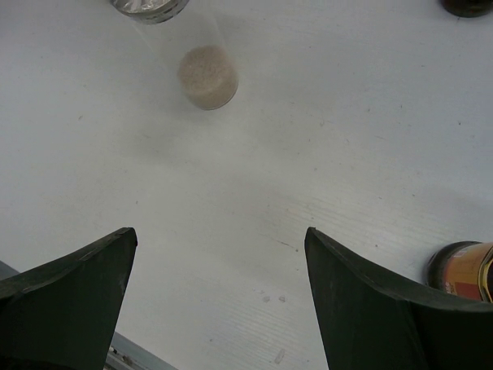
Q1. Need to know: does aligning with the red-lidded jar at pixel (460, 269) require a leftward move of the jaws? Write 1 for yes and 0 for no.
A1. 0

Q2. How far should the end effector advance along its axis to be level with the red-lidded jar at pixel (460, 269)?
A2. Around 1.8 centimetres to go.

